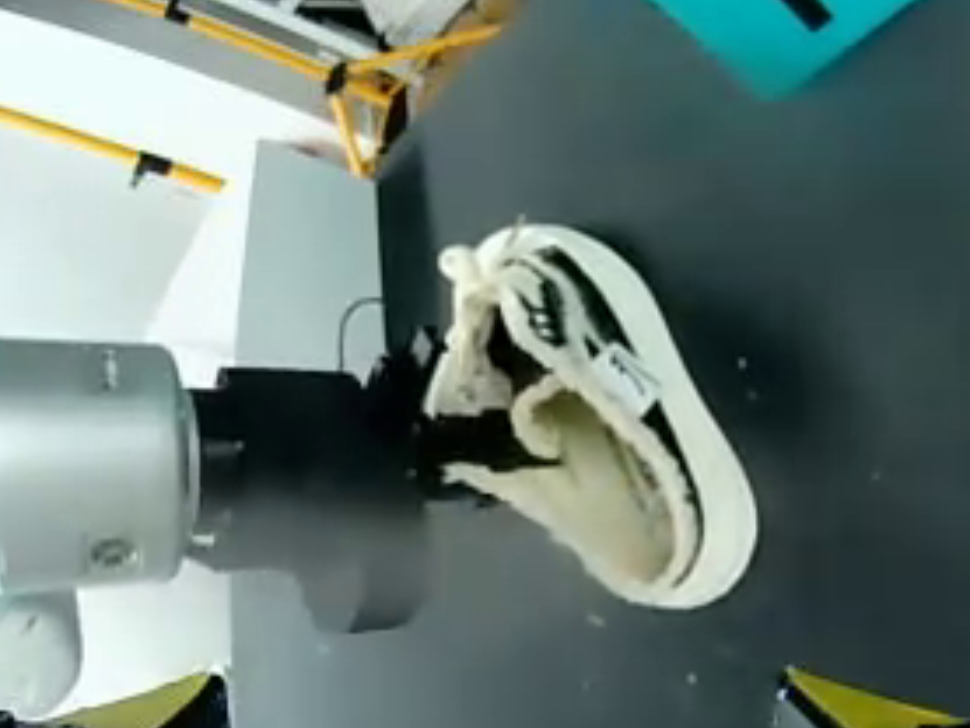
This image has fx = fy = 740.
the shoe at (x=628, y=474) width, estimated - 5 inches.
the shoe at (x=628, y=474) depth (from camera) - 14 inches.
